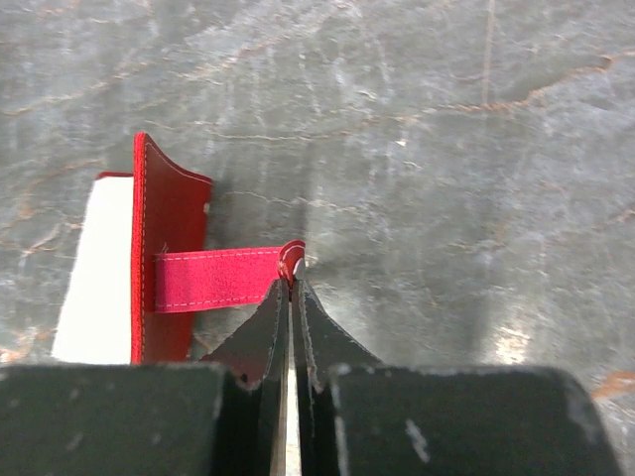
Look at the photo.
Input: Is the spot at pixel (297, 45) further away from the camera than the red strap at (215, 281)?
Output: yes
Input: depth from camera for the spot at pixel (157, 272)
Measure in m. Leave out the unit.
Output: 0.155
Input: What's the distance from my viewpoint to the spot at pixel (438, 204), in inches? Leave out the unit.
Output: 7.3
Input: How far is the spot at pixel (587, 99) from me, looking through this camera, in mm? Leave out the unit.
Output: 174
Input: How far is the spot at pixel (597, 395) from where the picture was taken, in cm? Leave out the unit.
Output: 16.1
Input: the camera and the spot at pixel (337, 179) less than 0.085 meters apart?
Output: no
